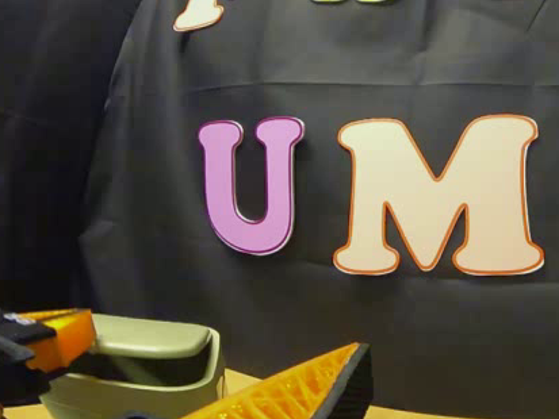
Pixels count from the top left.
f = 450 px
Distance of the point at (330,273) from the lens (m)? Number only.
0.875
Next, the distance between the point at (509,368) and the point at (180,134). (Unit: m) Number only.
0.967
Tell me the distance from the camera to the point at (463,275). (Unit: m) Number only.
0.735
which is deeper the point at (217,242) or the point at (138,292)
point at (138,292)
